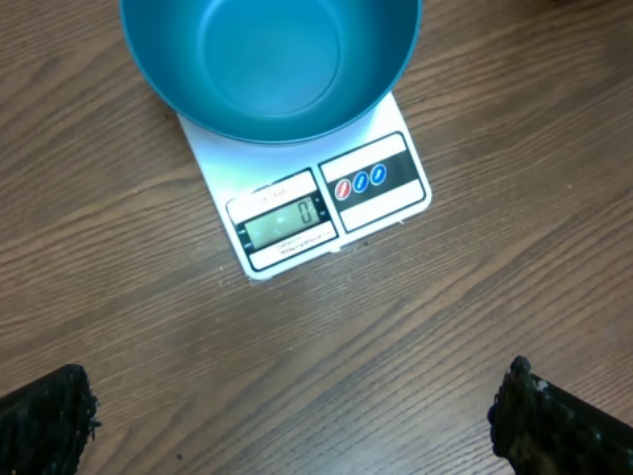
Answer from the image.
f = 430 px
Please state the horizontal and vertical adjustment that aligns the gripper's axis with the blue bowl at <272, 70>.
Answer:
left 2.2 centimetres, then up 4.5 centimetres
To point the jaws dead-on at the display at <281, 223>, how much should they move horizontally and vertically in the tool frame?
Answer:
left 1.5 centimetres, then down 5.6 centimetres
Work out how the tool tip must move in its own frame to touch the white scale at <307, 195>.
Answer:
right 0.4 centimetres, then down 3.8 centimetres, then forward 22.4 centimetres
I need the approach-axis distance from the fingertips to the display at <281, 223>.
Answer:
21.4 centimetres
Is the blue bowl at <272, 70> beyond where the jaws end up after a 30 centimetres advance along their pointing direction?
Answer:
no
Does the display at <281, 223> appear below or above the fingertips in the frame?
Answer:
above
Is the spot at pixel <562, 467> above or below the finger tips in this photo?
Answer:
below
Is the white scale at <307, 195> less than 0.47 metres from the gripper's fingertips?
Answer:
yes
